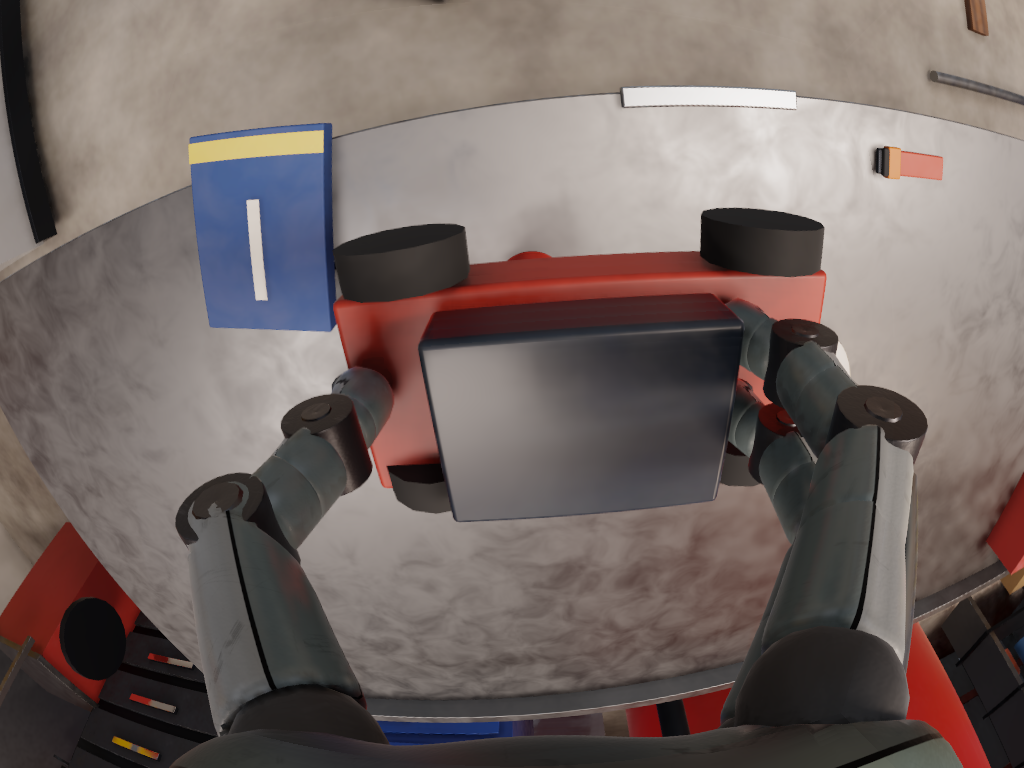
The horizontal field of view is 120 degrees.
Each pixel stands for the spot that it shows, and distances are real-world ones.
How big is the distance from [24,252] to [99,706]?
1839 millimetres

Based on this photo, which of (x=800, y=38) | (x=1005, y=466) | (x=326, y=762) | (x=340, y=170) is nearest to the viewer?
(x=326, y=762)

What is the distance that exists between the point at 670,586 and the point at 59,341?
2.910ft

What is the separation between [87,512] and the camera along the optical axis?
0.572 m

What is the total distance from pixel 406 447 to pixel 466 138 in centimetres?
29.5

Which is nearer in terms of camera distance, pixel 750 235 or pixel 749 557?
pixel 750 235

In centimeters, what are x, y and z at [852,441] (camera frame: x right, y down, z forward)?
(5.1, 0.9, 6.0)

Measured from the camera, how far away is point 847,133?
33.3 cm

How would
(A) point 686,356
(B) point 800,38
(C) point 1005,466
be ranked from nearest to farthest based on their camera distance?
1. (A) point 686,356
2. (C) point 1005,466
3. (B) point 800,38

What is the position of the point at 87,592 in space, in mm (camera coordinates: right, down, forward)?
(-1845, 906, 1406)

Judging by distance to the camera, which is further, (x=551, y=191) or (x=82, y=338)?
(x=82, y=338)

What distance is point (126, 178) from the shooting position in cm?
106.2

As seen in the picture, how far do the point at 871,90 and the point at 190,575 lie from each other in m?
1.673

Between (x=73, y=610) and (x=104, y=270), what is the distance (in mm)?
1584

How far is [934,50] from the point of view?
0.852 meters

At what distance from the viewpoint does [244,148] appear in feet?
1.058

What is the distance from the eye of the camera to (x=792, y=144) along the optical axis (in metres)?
0.344

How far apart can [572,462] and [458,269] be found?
5.6 centimetres

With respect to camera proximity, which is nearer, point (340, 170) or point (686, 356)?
point (686, 356)

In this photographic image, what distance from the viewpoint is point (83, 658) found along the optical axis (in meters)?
1.043

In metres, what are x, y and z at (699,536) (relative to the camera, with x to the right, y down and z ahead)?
(0.241, 0.196, 0.575)

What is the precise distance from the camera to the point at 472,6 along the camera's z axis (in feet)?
3.013

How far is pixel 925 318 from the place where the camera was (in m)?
0.423
